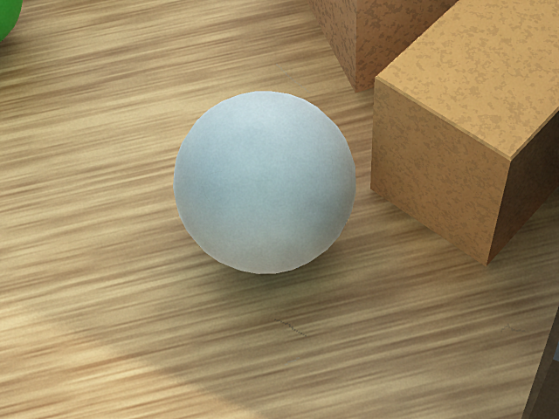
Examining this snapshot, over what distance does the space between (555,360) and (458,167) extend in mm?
129

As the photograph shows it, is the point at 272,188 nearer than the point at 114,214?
Yes

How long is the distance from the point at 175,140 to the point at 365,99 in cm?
8.4

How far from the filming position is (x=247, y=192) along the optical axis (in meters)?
0.33

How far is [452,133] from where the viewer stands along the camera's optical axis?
1.082 ft

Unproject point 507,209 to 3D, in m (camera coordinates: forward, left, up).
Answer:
(0.349, -0.081, 0.000)

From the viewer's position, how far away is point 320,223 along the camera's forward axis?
1.105 ft

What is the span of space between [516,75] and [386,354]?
0.11 meters

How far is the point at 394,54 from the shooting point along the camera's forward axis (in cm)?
41.2

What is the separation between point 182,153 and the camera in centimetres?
34.5

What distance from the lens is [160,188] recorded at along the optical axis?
15.82 inches

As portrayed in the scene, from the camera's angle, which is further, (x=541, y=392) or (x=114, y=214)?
(x=114, y=214)

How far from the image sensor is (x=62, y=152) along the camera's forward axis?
0.41m

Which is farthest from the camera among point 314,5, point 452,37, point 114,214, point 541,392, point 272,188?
point 314,5

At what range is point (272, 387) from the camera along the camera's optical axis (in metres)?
0.35

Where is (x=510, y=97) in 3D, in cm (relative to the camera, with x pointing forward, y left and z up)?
(33.1, -7.8, 3.8)

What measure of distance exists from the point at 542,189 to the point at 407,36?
86 mm
